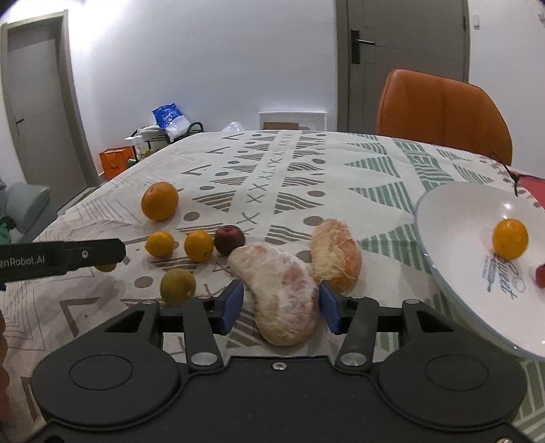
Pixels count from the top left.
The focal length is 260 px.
<question>For this photo, is the peeled pomelo segment at pixel <283, 293> or the white plate at pixel <460, 245> closer to the camera? Return JSON.</question>
<answer>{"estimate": "peeled pomelo segment"}</answer>
<question>For this photo, is the dark red fruit at pixel <229, 239> or the orange chair at pixel <443, 112> closer to the camera? Return JSON.</question>
<answer>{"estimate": "dark red fruit"}</answer>
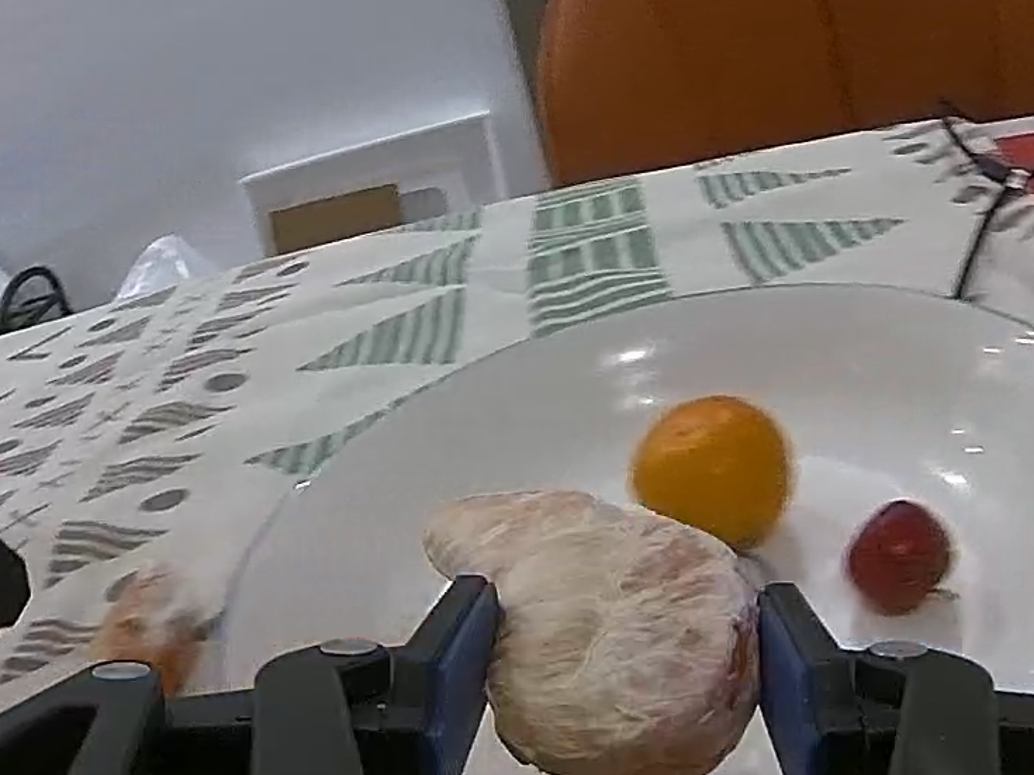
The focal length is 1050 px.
<question>For this photo, is the small red fruit at pixel <895, 553> or the peeled pomelo segment at pixel <619, 637> closer to the camera? Return JSON.</question>
<answer>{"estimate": "peeled pomelo segment"}</answer>
